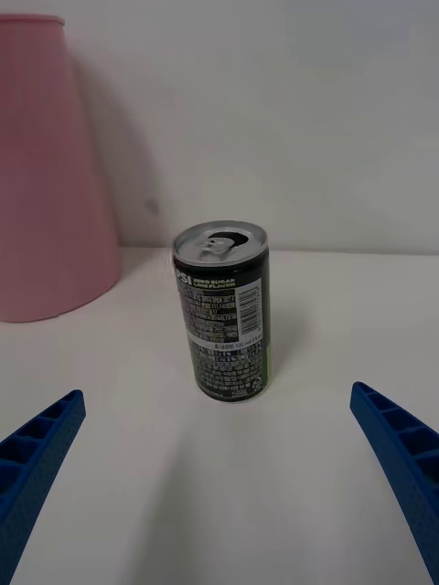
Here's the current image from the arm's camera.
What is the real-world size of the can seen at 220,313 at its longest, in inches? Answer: Best guess, 4.4 inches.
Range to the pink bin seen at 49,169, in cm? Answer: Close to 28.0 centimeters.
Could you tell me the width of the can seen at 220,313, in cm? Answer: Looks like 5.0 centimeters.
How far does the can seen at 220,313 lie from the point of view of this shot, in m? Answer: The can seen at 220,313 sits about 0.191 meters away.
